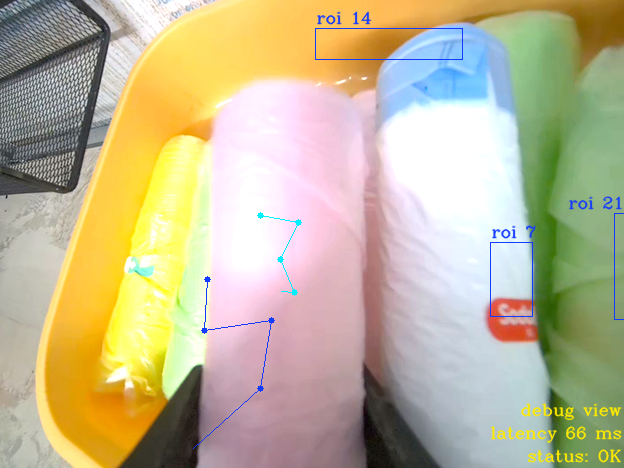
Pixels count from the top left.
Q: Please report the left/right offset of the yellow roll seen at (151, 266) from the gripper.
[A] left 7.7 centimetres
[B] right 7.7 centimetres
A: A
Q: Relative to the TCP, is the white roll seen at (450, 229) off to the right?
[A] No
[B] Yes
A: B
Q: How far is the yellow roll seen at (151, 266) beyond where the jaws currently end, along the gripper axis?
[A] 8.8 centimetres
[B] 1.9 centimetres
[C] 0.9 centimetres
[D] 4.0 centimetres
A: A
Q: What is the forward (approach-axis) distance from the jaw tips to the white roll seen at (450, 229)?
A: 1.1 centimetres
